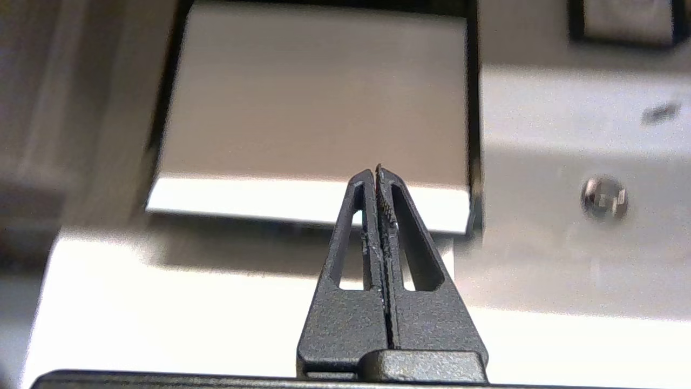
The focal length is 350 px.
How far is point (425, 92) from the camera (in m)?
0.243
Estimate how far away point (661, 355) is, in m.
0.396
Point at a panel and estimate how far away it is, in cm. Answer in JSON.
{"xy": [318, 97], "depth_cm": 24.0}
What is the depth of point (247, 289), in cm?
27.3
